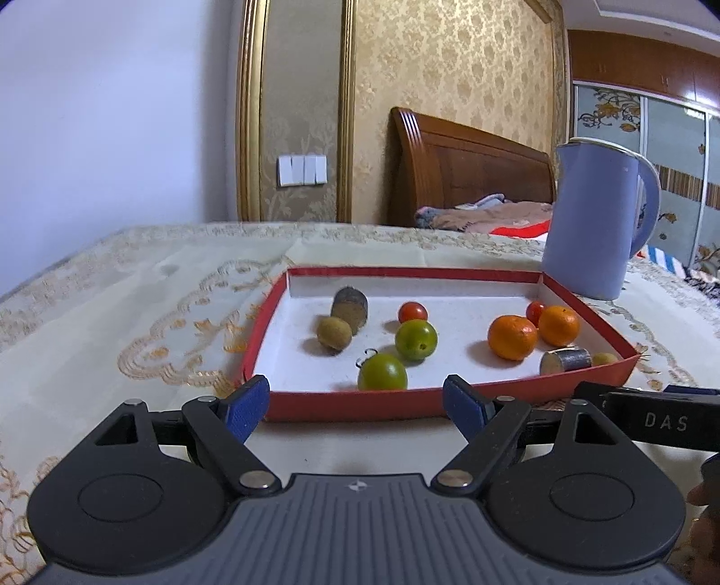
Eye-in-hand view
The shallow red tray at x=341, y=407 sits 19.6 centimetres from the camera.
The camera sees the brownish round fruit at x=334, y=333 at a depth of 27.2 centimetres.
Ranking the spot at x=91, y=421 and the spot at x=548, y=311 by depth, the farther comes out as the spot at x=548, y=311.
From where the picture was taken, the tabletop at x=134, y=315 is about 31.8 centimetres away.
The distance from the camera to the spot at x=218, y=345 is 27.6 centimetres.
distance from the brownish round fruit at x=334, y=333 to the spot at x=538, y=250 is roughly 53.1 centimetres
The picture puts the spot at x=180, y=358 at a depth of 25.9 centimetres.
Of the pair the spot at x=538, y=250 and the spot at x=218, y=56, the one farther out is the spot at x=218, y=56.
